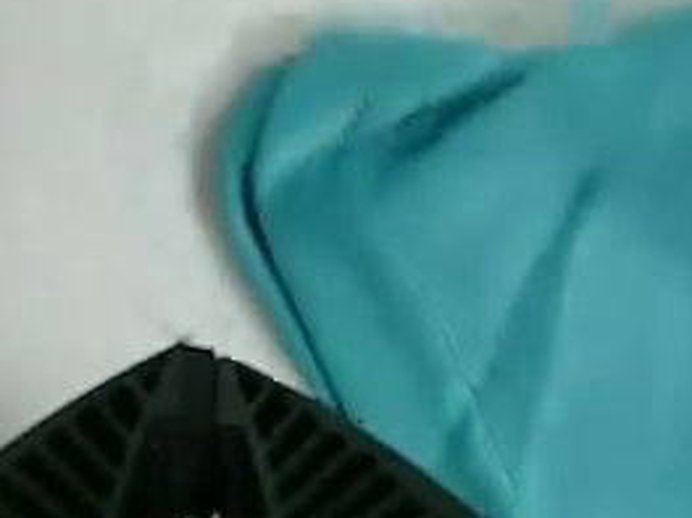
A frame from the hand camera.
**Question:** What distance is the spot at (669, 59) from the camera at?
A) 37.3 centimetres
B) 18.2 centimetres
**Answer:** B) 18.2 centimetres

**Question:** What's the range from the camera to the spot at (230, 48)?
A) 5.0 centimetres
B) 7.5 centimetres
C) 11.5 centimetres
D) 17.5 centimetres
**Answer:** D) 17.5 centimetres

**Question:** Out of the spot at (553, 214) and the spot at (301, 477), which is closer in?
A) the spot at (301, 477)
B) the spot at (553, 214)
**Answer:** A) the spot at (301, 477)

